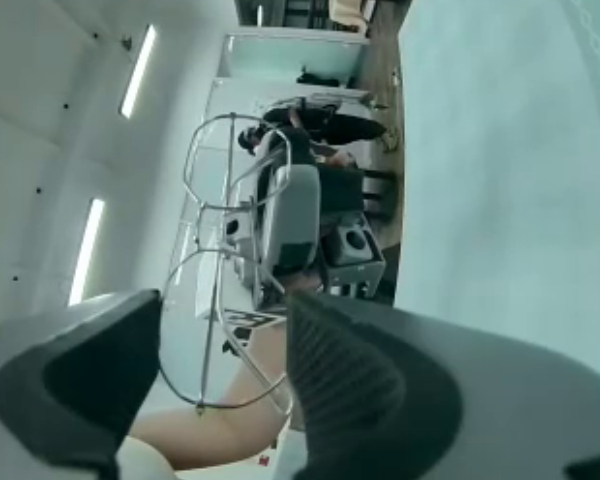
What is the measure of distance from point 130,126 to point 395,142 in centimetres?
343.2

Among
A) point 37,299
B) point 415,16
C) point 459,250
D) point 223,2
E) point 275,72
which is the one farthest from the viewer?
point 275,72

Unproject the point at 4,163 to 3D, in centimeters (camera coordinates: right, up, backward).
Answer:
(-272.4, 53.7, -181.0)

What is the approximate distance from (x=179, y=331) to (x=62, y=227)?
200.2cm

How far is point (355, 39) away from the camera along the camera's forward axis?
12.097ft

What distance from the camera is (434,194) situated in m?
0.512

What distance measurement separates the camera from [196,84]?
11.552ft

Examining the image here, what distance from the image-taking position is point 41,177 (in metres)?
2.304

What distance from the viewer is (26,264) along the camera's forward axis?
2367 millimetres

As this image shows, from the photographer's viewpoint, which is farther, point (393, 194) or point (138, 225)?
point (138, 225)

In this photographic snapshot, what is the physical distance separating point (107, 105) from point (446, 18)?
152.52 inches

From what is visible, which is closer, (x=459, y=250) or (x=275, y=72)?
(x=459, y=250)

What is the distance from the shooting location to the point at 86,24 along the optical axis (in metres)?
2.138

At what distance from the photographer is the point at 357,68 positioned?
4.088m

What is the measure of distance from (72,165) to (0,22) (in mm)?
1765

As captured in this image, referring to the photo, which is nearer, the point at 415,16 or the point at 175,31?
the point at 415,16

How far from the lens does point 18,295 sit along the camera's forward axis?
2.343 metres

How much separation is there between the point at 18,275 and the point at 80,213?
104.1 cm

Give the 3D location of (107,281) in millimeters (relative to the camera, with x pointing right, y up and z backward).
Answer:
(-2509, -696, -3488)

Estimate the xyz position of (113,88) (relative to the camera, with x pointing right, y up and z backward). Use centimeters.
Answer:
(-236.9, 187.8, -289.0)

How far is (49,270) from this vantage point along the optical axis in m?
2.683

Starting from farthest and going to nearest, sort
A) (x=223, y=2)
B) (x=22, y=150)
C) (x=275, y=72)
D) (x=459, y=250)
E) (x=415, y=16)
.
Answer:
(x=275, y=72)
(x=223, y=2)
(x=22, y=150)
(x=415, y=16)
(x=459, y=250)

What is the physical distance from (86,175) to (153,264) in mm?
1470
